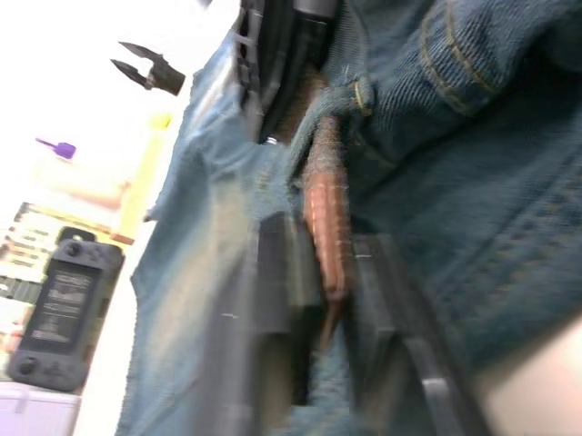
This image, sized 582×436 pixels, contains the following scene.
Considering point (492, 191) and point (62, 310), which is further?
point (62, 310)

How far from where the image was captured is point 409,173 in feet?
0.393

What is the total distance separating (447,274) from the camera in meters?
0.100

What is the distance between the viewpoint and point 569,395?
0.074 m

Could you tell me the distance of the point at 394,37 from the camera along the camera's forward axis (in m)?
0.122

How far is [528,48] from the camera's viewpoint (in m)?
0.083

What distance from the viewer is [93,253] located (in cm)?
53.1

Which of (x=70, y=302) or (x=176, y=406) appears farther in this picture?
(x=70, y=302)

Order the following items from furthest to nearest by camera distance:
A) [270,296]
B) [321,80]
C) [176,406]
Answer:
[176,406] → [321,80] → [270,296]

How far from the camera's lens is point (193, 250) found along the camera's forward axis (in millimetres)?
286

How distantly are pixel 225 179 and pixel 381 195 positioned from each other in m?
0.170

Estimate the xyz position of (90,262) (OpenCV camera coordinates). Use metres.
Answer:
(-0.296, 0.068, 0.525)

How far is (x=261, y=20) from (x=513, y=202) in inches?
3.78

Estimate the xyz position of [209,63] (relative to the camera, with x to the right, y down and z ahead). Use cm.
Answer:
(-12.1, -23.0, 53.1)

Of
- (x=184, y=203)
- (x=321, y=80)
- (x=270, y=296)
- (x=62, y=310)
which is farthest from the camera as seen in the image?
(x=62, y=310)

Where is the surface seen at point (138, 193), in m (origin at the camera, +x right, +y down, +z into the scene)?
(-0.240, -0.038, 0.563)

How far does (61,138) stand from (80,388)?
1.218ft

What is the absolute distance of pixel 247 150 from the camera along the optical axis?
265 millimetres

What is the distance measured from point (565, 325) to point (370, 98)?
3.02 inches

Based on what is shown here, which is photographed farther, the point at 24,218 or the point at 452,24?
the point at 24,218

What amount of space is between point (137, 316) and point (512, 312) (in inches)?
13.39

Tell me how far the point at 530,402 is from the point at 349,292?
5.3 cm

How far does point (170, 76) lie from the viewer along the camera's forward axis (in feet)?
2.272
